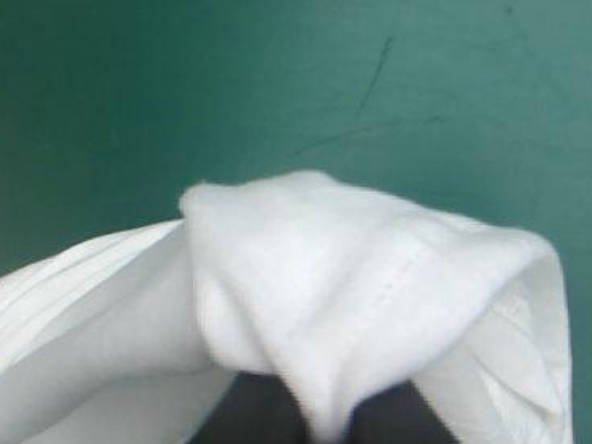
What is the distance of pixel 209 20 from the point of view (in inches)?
9.61

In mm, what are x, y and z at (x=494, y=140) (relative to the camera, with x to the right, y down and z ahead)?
(58, -24, 230)

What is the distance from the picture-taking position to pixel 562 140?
0.226 m

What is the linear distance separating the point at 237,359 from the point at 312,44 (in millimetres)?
151

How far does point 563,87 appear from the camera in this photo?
226 mm

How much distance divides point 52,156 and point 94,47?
3.7 centimetres

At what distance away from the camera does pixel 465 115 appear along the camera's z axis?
0.231 m

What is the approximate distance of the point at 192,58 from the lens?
0.805ft

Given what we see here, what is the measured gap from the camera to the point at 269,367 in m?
0.102

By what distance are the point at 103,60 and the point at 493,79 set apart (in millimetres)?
121

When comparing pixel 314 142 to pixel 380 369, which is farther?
pixel 314 142

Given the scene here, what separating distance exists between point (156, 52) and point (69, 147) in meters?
0.041

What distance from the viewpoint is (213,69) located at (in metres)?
0.244

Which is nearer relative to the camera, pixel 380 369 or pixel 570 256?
pixel 380 369

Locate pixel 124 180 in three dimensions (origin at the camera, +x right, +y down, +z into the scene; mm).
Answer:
(-54, -13, 250)

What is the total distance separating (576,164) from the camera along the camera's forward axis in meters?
0.226

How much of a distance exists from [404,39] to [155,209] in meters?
0.093

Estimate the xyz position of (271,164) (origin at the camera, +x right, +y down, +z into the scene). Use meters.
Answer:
(-0.008, -0.017, 0.241)

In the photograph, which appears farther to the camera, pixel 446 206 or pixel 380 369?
pixel 446 206

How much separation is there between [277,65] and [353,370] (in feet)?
0.511

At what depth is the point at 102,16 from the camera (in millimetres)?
251
